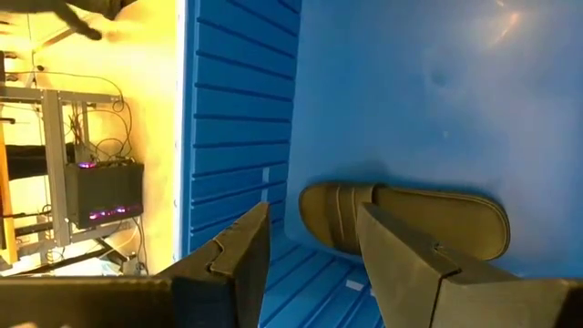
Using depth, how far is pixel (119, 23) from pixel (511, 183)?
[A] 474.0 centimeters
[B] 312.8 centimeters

B

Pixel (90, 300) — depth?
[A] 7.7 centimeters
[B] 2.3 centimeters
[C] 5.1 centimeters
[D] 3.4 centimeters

D

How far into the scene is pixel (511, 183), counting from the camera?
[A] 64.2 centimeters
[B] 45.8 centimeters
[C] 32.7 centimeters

C

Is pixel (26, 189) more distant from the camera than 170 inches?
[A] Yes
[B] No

B

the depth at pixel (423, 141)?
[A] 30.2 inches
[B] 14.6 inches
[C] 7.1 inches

B

